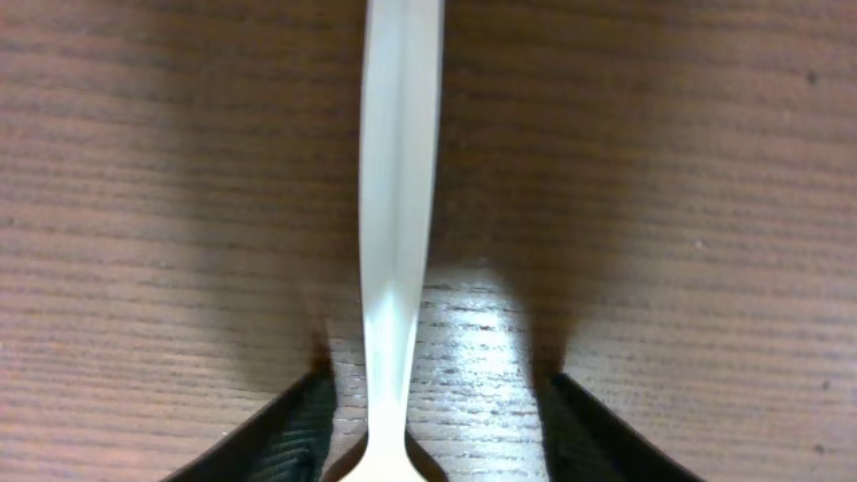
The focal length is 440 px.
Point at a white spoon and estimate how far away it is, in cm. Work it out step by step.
Location: (398, 201)
Endpoints: (359, 239), (427, 242)
Apparent size = sqrt((427 - 359)**2 + (242 - 239)**2) = 68 px
True size ~ 1.2 cm
Depth = focal length * true size / apparent size = 440 * 1.2 / 68 = 7.8 cm
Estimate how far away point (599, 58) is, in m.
0.068
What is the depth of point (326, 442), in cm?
9.1
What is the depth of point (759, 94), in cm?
7.0
